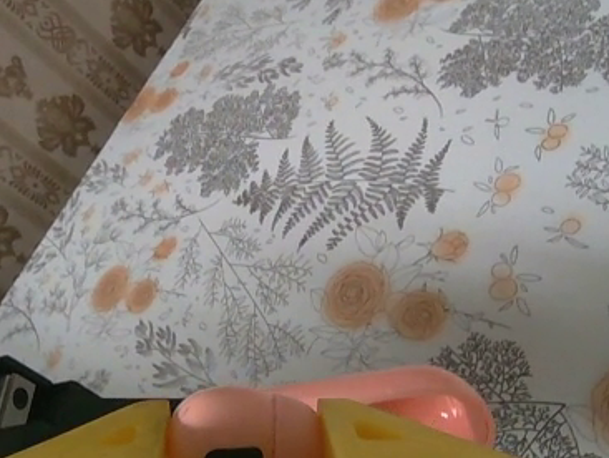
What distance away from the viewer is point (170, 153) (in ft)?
1.791

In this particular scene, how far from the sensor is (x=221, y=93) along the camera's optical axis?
553mm

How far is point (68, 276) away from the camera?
0.531 metres

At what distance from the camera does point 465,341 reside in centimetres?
31.3

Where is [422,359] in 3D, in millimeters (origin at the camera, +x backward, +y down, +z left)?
(-320, 61, -55)

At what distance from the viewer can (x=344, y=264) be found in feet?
1.236

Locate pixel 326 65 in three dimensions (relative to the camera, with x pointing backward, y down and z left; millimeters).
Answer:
(-489, -124, -16)

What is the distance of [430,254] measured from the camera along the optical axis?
34.9 centimetres

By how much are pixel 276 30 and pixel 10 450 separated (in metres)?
0.461

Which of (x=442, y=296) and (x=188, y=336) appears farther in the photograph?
(x=188, y=336)

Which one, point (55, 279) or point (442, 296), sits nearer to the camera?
point (442, 296)

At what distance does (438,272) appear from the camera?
0.340 m

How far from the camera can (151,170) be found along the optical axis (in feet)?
1.792

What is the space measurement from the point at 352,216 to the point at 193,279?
4.83 inches

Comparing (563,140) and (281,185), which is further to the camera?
(281,185)

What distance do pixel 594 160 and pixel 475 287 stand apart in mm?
85

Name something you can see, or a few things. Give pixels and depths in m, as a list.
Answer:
- small coral-pink plastic earbud (228, 440): 0.083 m

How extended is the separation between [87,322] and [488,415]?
40.6 centimetres
